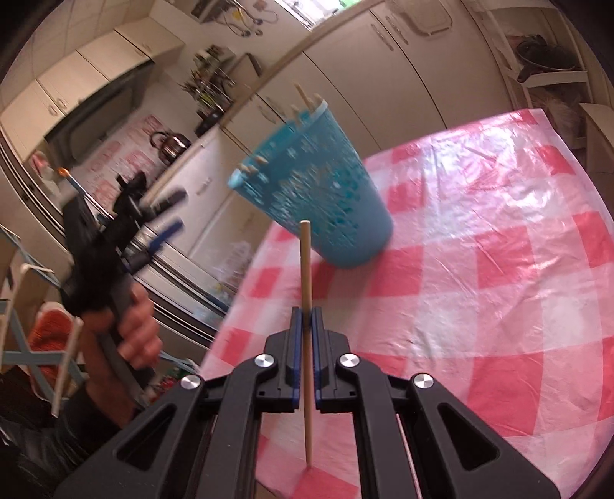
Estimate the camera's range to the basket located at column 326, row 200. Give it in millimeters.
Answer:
205 mm.
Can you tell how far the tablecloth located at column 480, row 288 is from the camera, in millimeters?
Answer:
152 mm.
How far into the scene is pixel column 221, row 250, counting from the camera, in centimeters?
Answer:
120.0 cm.
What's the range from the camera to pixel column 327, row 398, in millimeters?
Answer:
66 mm.
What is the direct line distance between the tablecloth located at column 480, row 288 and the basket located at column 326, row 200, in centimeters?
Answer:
15.3 cm.
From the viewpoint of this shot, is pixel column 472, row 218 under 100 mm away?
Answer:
No.
